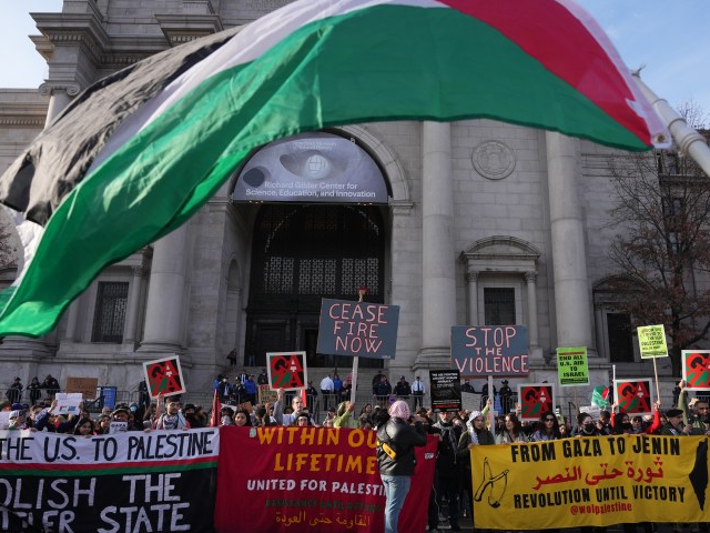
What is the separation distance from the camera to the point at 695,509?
31.4ft

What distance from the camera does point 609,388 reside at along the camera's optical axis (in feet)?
66.2

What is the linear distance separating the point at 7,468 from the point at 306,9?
8.19m

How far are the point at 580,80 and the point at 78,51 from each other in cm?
3252

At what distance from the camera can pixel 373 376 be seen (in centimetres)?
2681

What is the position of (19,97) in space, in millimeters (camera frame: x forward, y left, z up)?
(33488, 16836, 8508)

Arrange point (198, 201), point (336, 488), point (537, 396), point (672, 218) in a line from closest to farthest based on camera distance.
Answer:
point (198, 201) → point (336, 488) → point (537, 396) → point (672, 218)

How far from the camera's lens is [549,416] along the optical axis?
10.7 metres

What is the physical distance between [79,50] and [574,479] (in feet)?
101

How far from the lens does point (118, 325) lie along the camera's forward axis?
2947cm

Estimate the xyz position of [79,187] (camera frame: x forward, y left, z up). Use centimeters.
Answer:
(418, 174, 50)

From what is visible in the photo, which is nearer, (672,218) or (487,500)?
(487,500)

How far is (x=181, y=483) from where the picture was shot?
31.2ft

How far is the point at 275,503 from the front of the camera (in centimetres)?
954

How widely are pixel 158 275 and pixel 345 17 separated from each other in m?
24.8

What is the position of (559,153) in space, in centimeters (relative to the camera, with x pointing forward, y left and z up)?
(2841, -914, 502)

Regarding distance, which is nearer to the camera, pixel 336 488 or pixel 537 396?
pixel 336 488

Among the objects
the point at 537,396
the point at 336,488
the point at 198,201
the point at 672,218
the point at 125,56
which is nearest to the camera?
the point at 198,201

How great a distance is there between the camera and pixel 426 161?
28.9 meters

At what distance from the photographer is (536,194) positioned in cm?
2944

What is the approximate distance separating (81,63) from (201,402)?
58.3ft

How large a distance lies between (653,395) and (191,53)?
2394 centimetres

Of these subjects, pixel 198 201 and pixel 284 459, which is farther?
pixel 284 459
